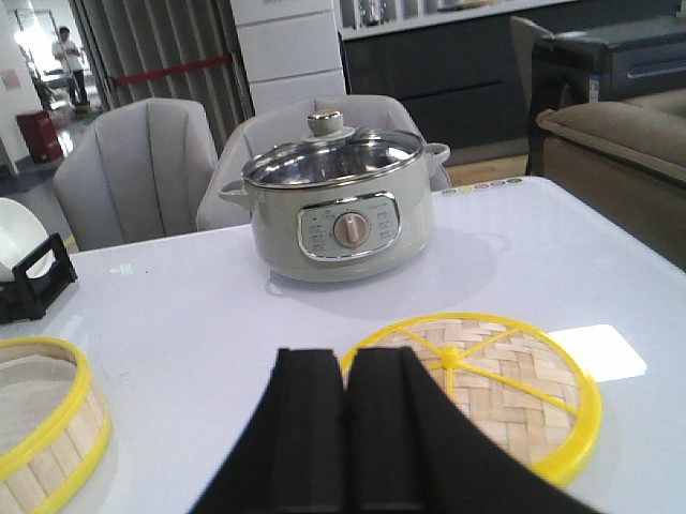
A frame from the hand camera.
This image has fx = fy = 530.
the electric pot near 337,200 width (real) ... 25 centimetres
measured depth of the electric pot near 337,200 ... 59 centimetres
